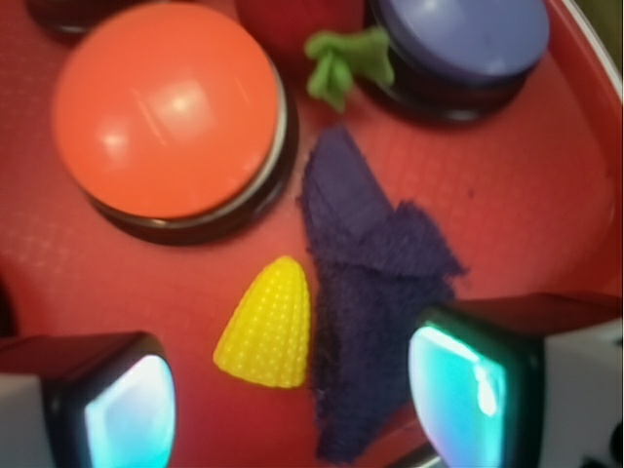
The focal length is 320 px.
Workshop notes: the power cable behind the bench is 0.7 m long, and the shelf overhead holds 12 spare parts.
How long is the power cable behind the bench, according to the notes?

The notes say the power cable is 0.7 m long.

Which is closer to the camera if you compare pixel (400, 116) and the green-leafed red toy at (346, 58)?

green-leafed red toy at (346, 58)

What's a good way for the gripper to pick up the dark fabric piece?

Pinch a raised fold and lift gently.

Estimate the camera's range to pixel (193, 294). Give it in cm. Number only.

12.7

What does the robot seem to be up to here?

It seems to be reaching down to pick up one of the small items on the tray.

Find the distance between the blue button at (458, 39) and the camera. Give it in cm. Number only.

10.6

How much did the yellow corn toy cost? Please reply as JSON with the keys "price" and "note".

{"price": null, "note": "The price can't be told from the photo."}

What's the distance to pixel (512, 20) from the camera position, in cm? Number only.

10.8

